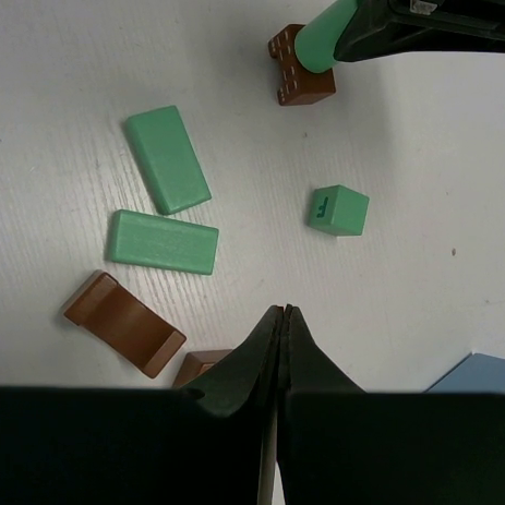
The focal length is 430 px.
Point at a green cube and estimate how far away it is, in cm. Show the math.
Location: (339, 207)
Edges: (312, 205), (365, 216)
Apparent span = sqrt((365 - 312)^2 + (216 - 205)^2) = 54 px
Real span: about 4.0 cm
Distance = focal length * real span / apparent span = 430 * 4.0 / 54 = 31.9 cm
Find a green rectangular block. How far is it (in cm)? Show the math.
Location: (157, 136)
Edges: (148, 112), (185, 207)
Apparent span = sqrt((185 - 148)^2 + (207 - 112)^2) = 102 px
Real span: about 5.8 cm
Distance = focal length * real span / apparent span = 430 * 5.8 / 102 = 24.5 cm
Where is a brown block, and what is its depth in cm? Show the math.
Location: (104, 308)
Edges: (80, 289), (167, 360)
Apparent span = sqrt((167 - 80)^2 + (360 - 289)^2) = 112 px
Real span: about 6.0 cm
Distance = focal length * real span / apparent span = 430 * 6.0 / 112 = 23.0 cm
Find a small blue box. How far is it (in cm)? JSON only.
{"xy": [482, 373], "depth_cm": 38.8}
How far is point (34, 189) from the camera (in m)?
0.228
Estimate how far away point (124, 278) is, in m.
0.254
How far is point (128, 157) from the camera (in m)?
0.252
